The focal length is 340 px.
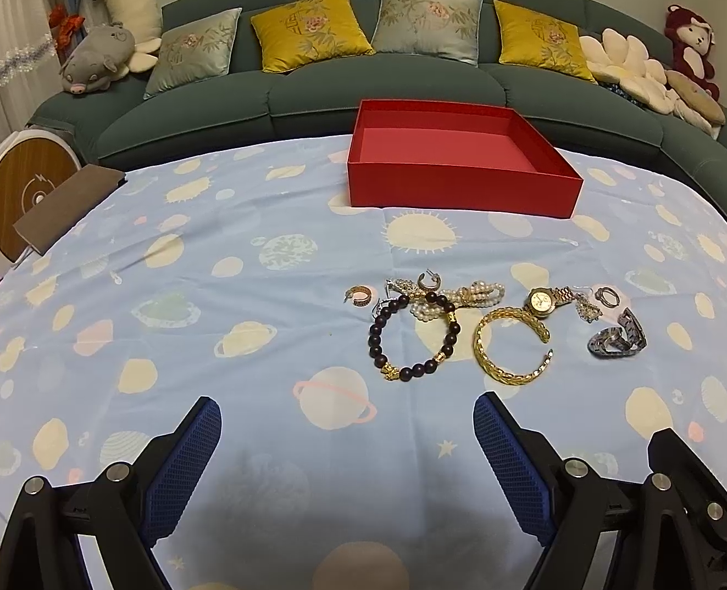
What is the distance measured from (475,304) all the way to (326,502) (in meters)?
0.165

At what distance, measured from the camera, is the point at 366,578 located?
0.406 ft

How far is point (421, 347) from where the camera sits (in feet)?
0.718

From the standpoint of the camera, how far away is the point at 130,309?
0.253 m

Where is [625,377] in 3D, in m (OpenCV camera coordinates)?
(0.190, 0.057, 0.188)

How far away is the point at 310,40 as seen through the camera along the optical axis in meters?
0.999

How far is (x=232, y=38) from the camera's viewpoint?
3.413ft

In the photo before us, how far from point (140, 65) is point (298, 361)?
162.2 centimetres

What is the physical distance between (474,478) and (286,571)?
0.111 metres

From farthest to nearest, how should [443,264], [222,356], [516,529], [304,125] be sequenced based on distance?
[304,125] > [443,264] > [222,356] > [516,529]

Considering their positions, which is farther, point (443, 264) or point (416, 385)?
point (443, 264)

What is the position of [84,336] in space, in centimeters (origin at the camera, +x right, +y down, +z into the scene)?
(-25.4, 3.5, 23.3)

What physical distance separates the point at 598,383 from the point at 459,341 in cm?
10.7

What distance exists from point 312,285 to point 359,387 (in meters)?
0.095

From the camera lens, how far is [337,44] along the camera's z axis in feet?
3.328

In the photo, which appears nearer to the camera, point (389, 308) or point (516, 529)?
point (516, 529)

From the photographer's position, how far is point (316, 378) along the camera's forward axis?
20.6cm

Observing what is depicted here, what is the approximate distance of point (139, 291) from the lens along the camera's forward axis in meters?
0.268

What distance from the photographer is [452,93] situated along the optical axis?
2.751 ft

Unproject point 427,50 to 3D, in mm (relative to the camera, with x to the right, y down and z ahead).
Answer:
(253, -934, 1038)

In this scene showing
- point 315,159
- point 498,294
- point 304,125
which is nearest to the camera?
point 498,294

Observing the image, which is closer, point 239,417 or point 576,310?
point 239,417

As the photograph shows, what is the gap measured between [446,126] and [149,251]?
17.61 inches
